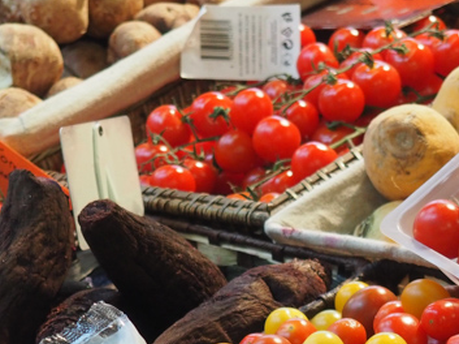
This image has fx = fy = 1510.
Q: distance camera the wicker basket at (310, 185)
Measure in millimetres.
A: 1178 mm
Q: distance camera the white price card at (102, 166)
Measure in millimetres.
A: 1122 mm
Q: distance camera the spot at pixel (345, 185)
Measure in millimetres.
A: 1190 mm
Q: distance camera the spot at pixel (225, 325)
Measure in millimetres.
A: 977 mm
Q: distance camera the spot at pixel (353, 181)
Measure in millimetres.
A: 1197 mm
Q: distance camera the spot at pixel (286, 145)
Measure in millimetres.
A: 1297 mm
